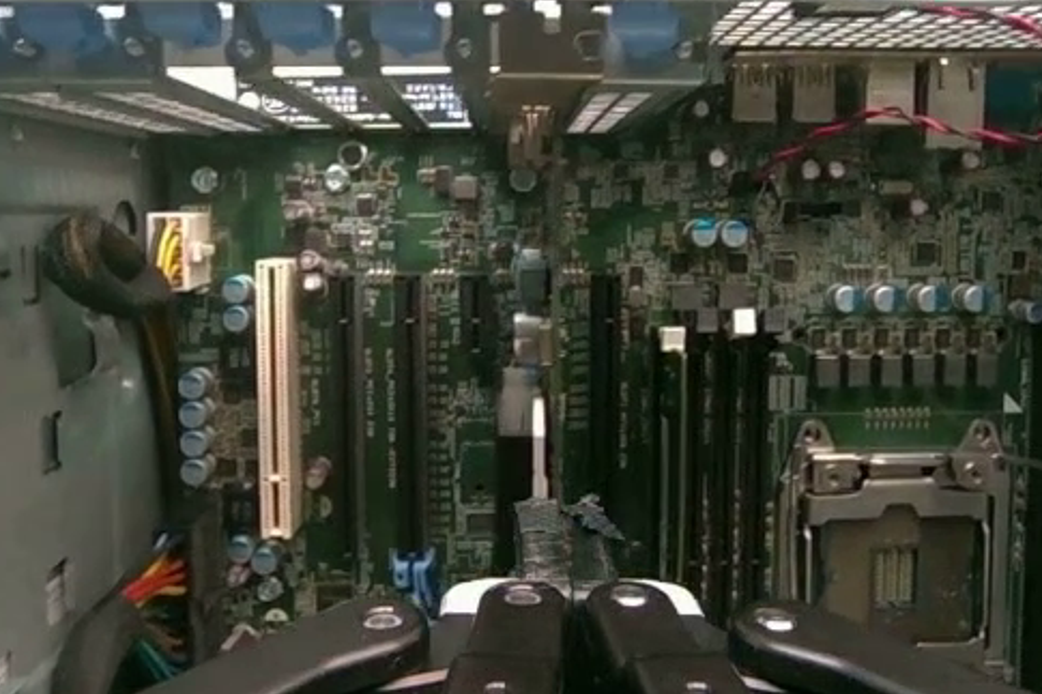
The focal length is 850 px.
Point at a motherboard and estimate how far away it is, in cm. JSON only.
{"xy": [720, 342], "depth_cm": 26.5}
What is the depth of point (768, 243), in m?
0.269
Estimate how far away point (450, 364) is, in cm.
27.0
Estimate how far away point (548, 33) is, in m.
0.152
